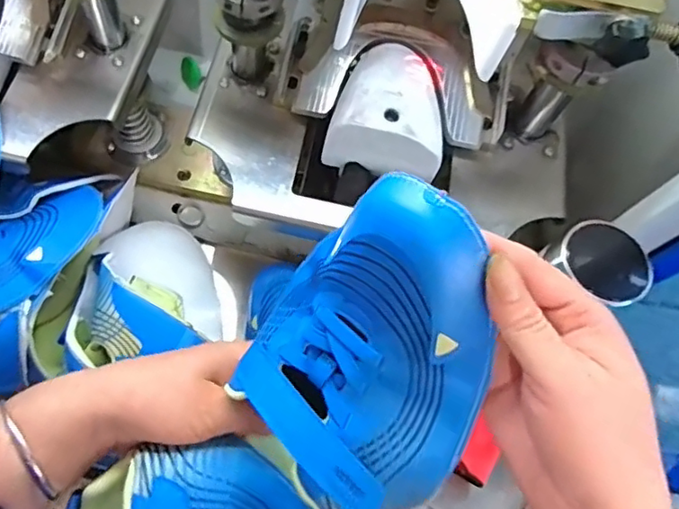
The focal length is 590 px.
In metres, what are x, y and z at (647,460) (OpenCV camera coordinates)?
(0.126, 0.084, 0.269)

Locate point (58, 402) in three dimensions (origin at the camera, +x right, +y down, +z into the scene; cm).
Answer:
(-16.5, 8.6, 33.9)

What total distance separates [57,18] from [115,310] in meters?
0.25

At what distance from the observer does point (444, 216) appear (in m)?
0.27

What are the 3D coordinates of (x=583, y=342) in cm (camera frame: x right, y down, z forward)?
(10.6, 3.7, 27.8)

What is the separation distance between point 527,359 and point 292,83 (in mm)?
309

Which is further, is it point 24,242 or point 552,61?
point 24,242

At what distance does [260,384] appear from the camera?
32.9cm

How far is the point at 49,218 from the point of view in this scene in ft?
1.61

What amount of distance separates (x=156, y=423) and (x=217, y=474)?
4.6 centimetres

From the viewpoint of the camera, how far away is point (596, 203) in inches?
23.88

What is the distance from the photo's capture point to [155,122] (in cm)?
63.1

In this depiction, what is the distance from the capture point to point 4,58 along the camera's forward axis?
0.47m

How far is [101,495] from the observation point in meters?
0.37

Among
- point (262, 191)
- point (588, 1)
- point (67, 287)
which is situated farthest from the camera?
point (67, 287)

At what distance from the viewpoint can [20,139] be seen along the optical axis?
447 millimetres

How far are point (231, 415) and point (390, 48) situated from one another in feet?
1.03

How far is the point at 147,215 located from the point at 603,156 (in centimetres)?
48.0

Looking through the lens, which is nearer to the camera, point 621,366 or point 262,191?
point 621,366

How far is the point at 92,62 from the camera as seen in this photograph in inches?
19.13

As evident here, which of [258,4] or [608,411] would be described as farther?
[258,4]

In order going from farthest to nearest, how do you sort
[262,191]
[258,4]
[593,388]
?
1. [262,191]
2. [258,4]
3. [593,388]

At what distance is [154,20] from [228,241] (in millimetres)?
246
